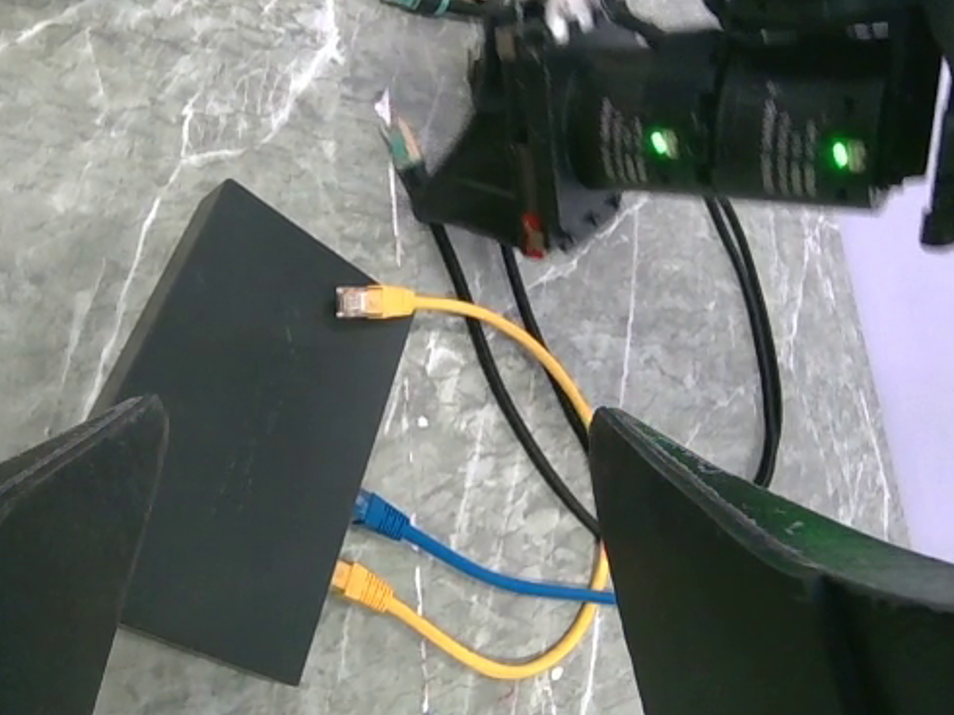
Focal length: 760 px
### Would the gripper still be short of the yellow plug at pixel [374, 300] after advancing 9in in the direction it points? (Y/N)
N

